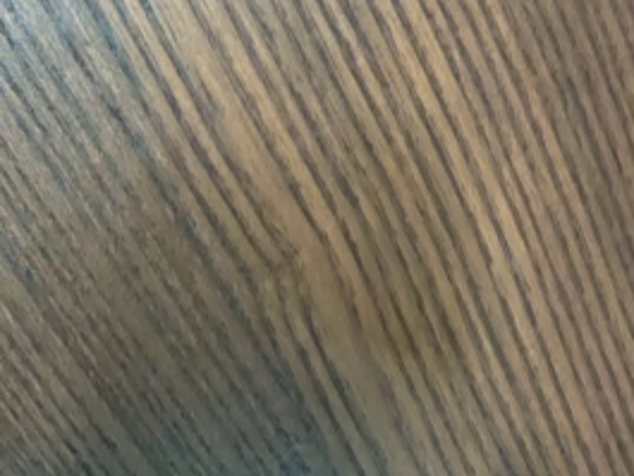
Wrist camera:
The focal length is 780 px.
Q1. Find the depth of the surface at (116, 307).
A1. Approximately 4.1 in.

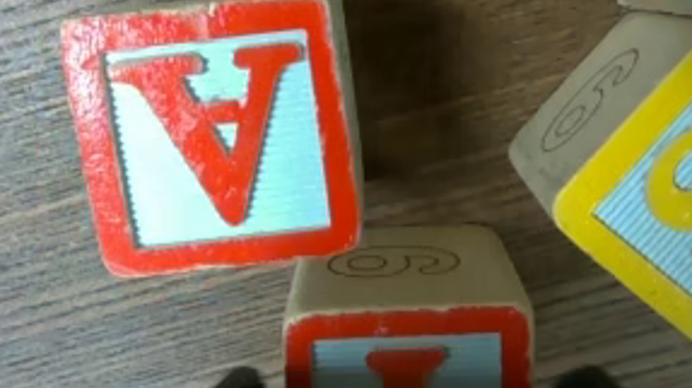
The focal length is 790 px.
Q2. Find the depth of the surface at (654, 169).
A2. Approximately 3.4 in.

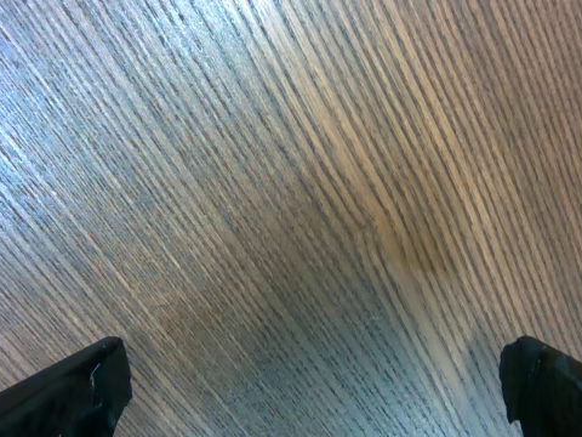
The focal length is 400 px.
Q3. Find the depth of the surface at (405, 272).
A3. Approximately 4.5 in.

